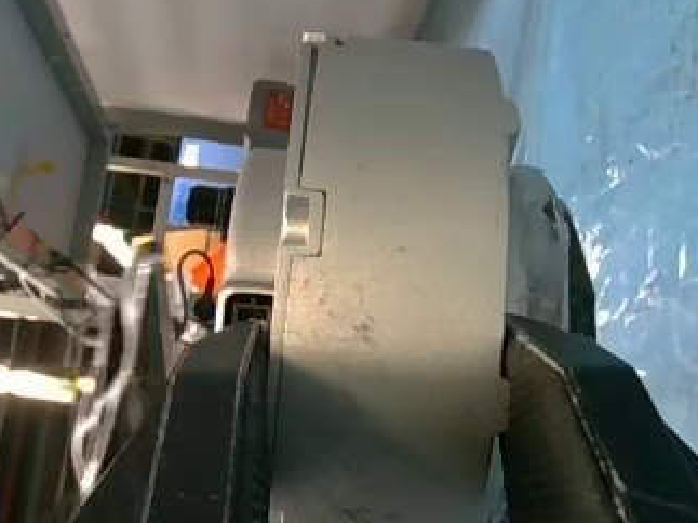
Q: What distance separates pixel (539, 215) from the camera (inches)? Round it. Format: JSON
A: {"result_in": 5}
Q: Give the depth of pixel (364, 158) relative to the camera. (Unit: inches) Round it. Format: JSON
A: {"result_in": 4}
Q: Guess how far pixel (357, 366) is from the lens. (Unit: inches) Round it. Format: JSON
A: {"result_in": 4}
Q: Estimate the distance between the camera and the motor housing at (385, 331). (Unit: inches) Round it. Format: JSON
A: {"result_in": 4}
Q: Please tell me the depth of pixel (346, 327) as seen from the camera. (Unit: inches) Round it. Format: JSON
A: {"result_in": 4}
